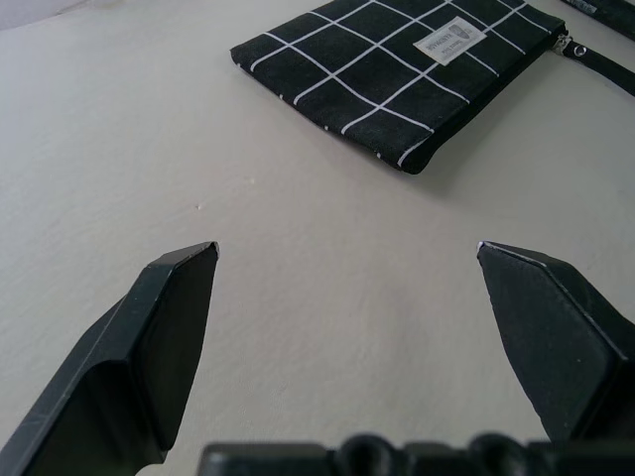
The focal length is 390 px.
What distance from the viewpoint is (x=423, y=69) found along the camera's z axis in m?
0.240

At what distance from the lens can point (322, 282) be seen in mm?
166

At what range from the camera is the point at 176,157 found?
0.192 meters

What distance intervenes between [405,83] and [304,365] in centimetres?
17.3

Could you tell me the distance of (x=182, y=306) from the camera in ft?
0.245

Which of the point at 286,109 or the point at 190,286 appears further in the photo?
the point at 286,109

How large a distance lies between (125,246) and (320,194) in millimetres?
90

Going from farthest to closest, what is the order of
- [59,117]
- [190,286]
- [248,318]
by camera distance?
1. [59,117]
2. [248,318]
3. [190,286]

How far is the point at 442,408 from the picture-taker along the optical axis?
142mm

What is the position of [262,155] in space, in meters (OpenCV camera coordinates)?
(-0.028, -0.043, 0.201)

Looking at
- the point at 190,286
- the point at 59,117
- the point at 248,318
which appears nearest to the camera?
the point at 190,286

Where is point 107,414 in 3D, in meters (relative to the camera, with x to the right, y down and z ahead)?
(-0.032, 0.027, 0.059)

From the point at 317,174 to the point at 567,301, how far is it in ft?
0.475

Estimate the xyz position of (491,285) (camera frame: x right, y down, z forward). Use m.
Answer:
(0.043, 0.011, 0.096)

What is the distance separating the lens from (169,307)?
0.069 m

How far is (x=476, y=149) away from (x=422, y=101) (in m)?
0.041

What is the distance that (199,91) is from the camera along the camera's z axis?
0.721 ft

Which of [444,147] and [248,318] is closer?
[248,318]

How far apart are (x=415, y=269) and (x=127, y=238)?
0.409 ft

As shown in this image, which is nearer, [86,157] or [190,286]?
[190,286]

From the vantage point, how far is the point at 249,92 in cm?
22.6

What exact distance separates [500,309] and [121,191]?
0.162 metres

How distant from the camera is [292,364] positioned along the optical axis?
0.476 ft
